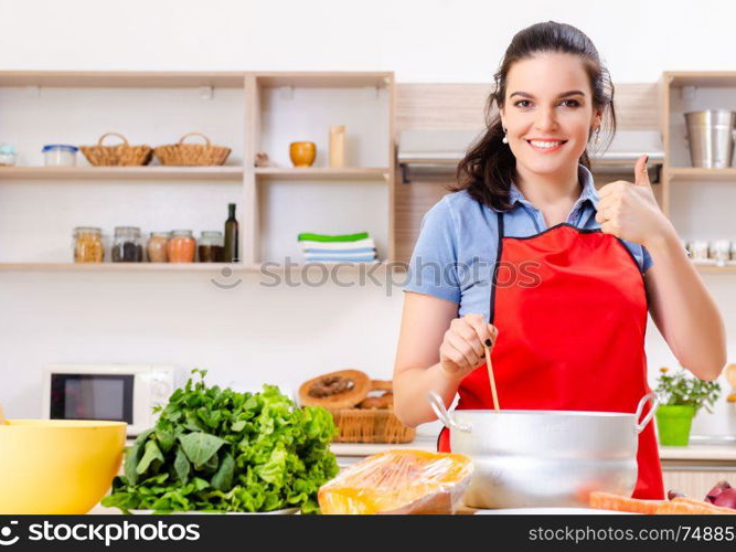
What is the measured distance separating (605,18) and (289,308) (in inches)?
71.9

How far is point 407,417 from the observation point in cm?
135

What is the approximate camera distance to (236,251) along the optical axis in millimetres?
3704

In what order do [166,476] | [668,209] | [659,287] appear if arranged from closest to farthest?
1. [166,476]
2. [659,287]
3. [668,209]

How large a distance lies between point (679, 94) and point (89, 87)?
251 centimetres

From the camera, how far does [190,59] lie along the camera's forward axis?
395cm

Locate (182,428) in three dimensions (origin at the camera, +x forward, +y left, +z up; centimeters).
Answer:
(96, 19, -16)

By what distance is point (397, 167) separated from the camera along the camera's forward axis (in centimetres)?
375

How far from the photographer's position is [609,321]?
1.37 meters

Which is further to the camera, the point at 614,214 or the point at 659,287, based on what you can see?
the point at 659,287

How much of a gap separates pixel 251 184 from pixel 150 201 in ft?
1.76

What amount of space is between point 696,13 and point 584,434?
137 inches

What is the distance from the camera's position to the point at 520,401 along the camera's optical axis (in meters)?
1.36

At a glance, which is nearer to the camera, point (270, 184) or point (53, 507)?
point (53, 507)

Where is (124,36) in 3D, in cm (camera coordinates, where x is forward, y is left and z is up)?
(397, 106, 104)

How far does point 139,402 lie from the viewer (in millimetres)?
3468

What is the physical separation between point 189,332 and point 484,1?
6.21 feet

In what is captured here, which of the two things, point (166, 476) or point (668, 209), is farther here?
point (668, 209)

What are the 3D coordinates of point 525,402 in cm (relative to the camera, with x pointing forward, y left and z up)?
(136, -24, -19)

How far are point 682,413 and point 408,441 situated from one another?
1.00 m

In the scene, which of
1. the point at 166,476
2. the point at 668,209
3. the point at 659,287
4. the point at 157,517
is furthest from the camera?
the point at 668,209

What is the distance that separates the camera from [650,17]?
3.88 metres

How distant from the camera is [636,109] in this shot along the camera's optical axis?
3.79 meters
